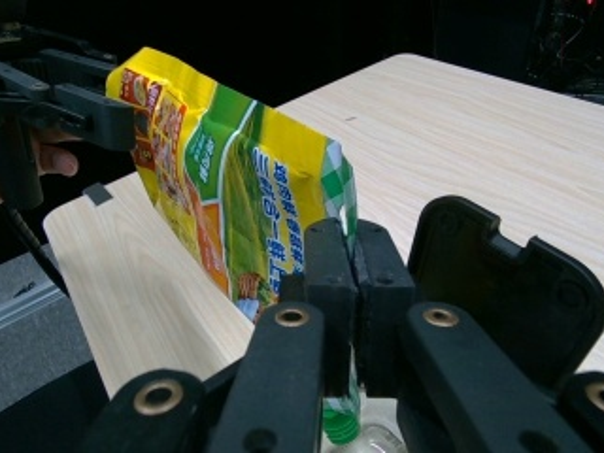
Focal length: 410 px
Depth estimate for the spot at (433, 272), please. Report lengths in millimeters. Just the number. 177
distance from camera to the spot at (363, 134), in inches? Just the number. 19.9
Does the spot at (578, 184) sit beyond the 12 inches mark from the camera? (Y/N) Y
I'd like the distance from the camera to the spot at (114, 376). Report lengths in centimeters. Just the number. 30.3
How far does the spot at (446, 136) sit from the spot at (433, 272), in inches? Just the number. 13.6
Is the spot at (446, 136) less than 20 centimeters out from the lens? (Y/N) N
